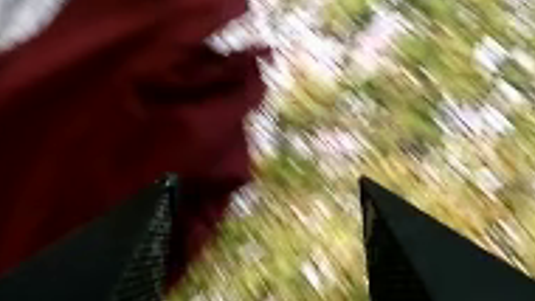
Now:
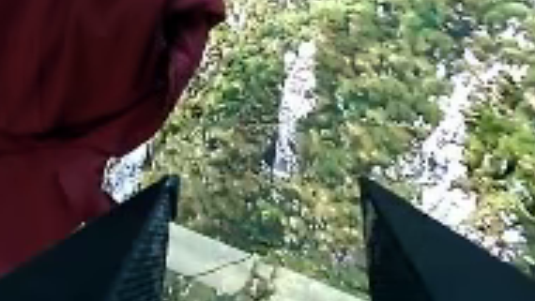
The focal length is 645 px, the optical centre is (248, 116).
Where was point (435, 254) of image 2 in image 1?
on the gripper
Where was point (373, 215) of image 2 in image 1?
on the gripper
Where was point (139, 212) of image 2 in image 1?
on the gripper
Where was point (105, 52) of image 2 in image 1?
hidden
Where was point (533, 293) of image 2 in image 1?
on the gripper
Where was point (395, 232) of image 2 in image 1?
on the gripper
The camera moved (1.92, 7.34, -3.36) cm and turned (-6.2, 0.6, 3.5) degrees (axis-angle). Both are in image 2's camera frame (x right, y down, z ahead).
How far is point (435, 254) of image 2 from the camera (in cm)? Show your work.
Same point in image 1: it moves with the camera, so can't triangulate
Depth ~ 12.1 cm
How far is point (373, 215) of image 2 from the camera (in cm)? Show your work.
Same point in image 1: it moves with the camera, so can't triangulate
Depth ~ 14.9 cm
